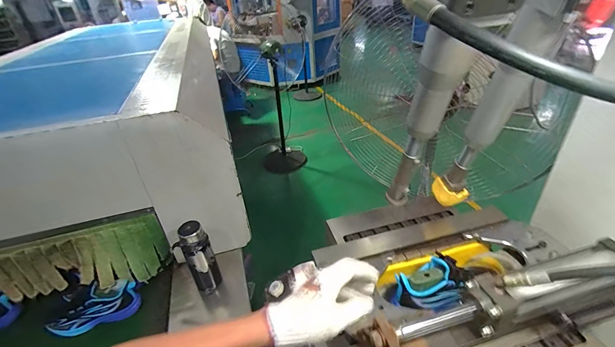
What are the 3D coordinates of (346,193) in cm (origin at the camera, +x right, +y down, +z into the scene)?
(33.6, 17.2, 262.8)

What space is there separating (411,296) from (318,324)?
32.4 cm

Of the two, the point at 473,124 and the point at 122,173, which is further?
the point at 122,173

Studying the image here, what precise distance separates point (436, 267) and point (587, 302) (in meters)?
0.25

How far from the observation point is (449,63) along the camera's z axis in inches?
17.34

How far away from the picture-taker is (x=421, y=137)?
0.57 meters

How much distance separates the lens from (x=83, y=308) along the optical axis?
905 mm

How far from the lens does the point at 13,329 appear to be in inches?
37.57

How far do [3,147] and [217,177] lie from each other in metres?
0.52

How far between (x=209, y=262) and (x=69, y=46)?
2134 mm

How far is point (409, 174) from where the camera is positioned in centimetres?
65.8

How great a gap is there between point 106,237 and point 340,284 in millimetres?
862

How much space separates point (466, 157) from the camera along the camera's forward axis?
0.69 meters

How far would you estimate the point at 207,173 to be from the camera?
952 mm

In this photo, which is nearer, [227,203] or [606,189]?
[606,189]

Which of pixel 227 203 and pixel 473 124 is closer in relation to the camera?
pixel 473 124

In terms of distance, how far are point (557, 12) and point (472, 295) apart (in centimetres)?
44.6

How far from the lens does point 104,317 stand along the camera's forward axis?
92.2 cm

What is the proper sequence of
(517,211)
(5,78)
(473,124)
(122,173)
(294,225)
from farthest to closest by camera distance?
1. (294,225)
2. (5,78)
3. (517,211)
4. (122,173)
5. (473,124)

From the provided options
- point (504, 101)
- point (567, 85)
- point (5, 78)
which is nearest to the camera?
point (567, 85)

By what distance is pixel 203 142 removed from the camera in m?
0.91

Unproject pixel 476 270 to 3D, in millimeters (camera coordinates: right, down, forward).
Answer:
(411, 235, 751)

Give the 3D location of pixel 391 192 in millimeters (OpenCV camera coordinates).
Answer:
(192, 42, 707)
